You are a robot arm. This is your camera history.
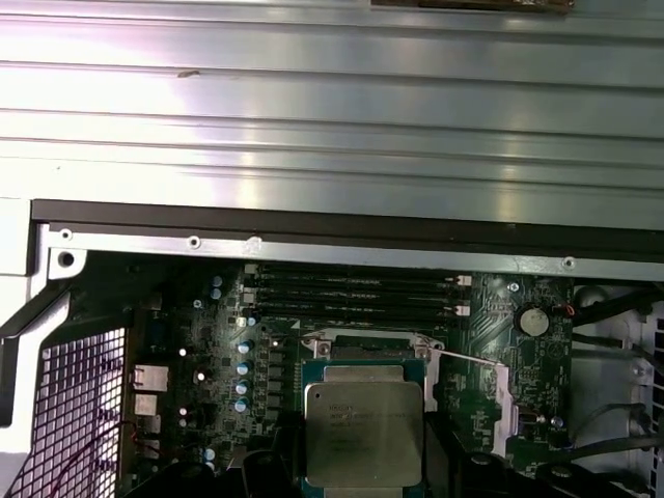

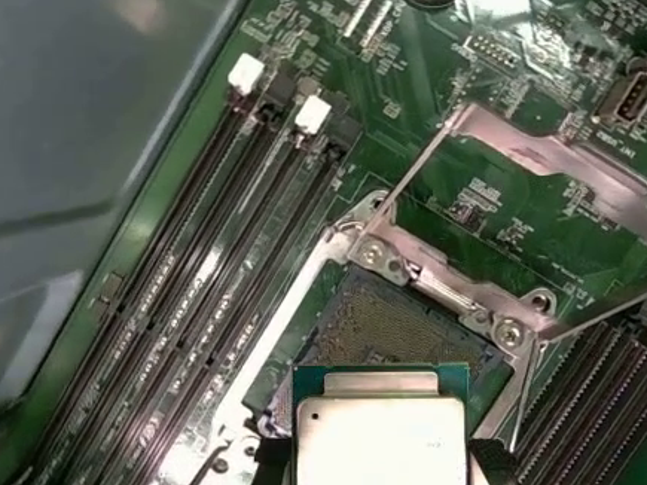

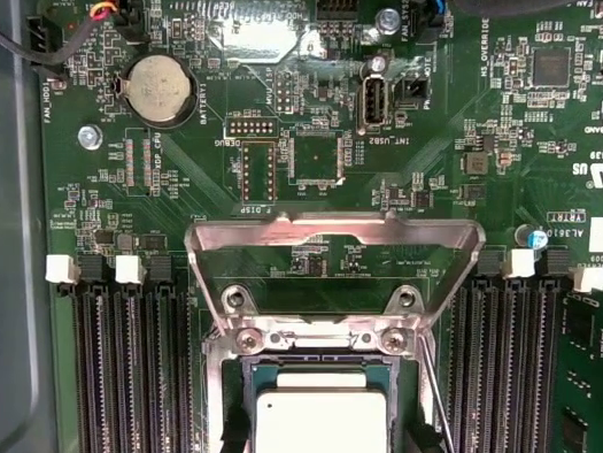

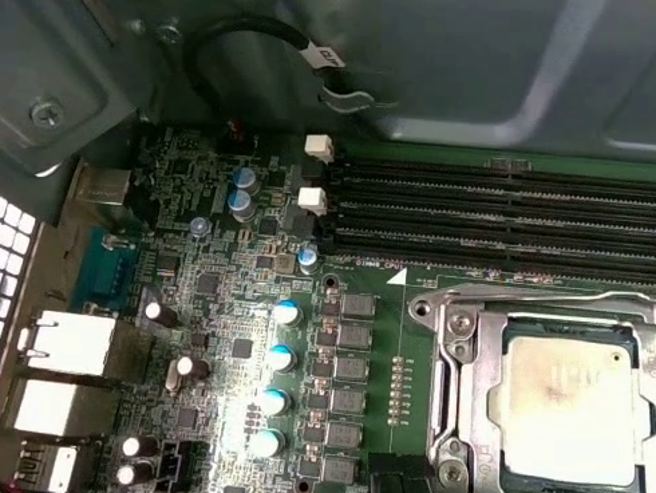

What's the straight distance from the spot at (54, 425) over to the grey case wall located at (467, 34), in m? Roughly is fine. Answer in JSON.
{"estimate_m": 0.16}
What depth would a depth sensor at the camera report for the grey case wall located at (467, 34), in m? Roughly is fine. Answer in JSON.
{"estimate_m": 0.15}
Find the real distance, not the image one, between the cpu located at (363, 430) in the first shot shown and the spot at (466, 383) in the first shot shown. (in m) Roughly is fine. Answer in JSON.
{"estimate_m": 0.17}
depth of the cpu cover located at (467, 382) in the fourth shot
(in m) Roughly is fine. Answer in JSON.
{"estimate_m": 0.16}
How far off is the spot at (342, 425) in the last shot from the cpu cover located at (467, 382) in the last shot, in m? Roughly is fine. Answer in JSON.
{"estimate_m": 0.04}
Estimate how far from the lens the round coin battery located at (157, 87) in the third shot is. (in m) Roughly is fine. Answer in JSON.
{"estimate_m": 0.14}
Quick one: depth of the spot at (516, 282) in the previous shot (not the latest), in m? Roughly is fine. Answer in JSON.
{"estimate_m": 0.14}
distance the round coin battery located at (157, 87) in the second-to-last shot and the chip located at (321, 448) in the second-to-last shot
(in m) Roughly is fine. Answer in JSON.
{"estimate_m": 0.12}
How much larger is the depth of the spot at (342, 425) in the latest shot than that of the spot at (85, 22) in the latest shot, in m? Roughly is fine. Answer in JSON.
{"estimate_m": 0.03}
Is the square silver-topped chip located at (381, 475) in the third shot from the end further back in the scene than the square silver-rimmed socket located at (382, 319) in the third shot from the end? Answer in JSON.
{"estimate": false}
